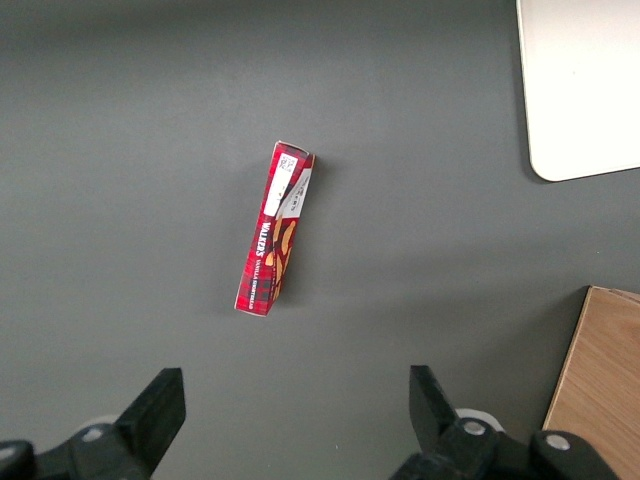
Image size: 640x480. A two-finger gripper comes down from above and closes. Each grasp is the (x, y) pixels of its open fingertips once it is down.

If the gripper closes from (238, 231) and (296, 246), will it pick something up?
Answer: Yes

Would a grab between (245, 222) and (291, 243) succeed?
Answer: Yes

